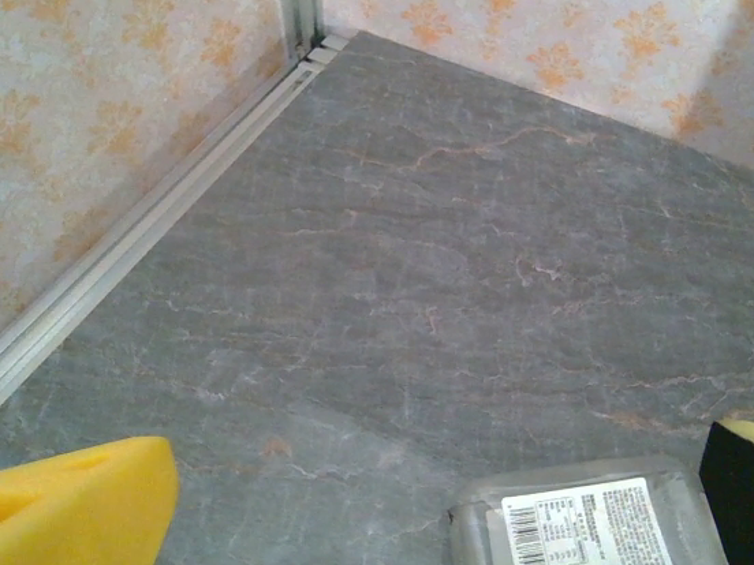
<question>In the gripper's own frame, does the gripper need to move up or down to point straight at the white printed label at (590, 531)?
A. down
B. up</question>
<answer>A</answer>
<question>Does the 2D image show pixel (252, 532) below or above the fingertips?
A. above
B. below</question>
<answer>B</answer>
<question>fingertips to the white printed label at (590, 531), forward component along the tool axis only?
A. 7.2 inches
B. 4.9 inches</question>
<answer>B</answer>
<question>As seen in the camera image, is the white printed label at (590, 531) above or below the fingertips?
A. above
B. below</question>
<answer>B</answer>
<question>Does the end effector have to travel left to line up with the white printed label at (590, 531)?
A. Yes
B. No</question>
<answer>B</answer>
